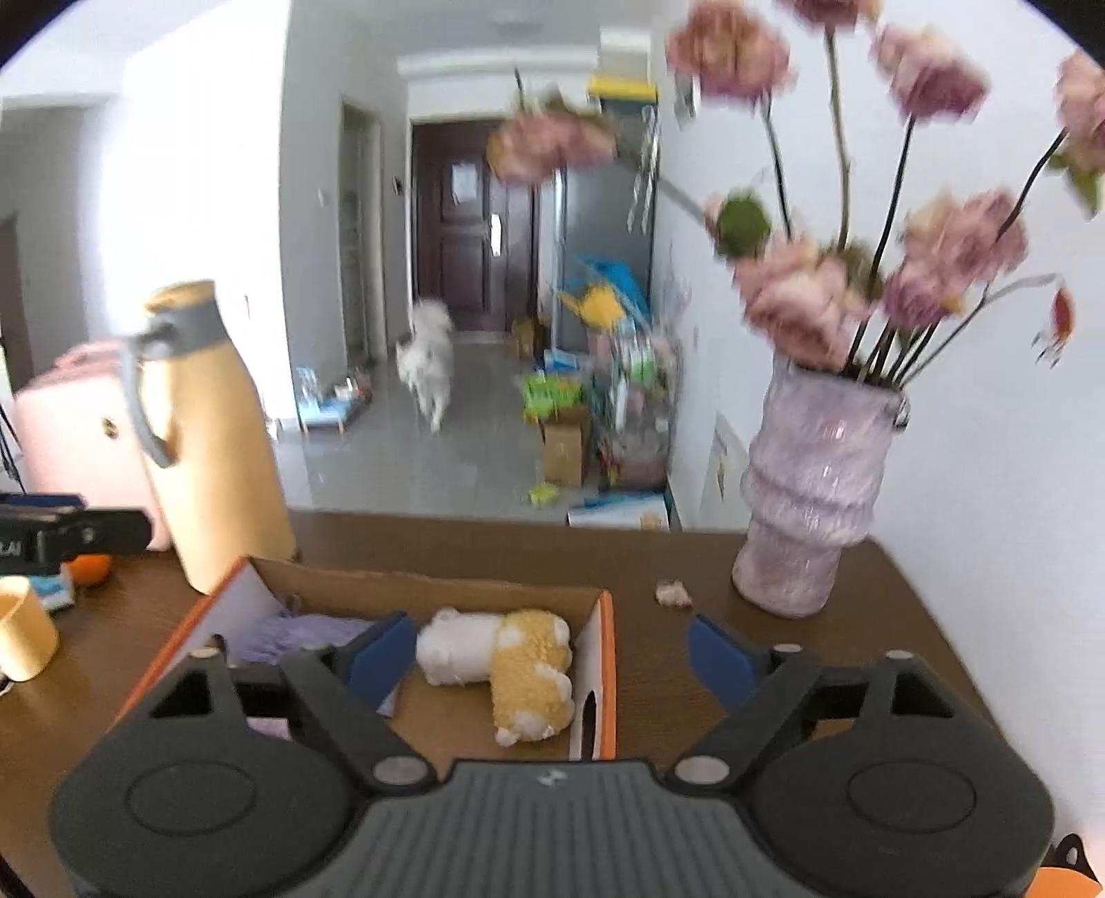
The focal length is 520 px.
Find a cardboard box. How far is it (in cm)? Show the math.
Location: (565, 432)
Edges: (544, 446), (589, 446)
Apparent span = 589 − 544 = 45 px
Physical span ≈ 18.2 cm
Distance = focal length × physical span / apparent span = 520 × 18.2 / 45 = 210.3 cm
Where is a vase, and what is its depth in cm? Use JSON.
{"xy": [811, 481], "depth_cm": 38.3}
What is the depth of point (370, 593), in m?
0.400
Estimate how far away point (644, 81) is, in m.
2.448
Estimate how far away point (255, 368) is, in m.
2.452
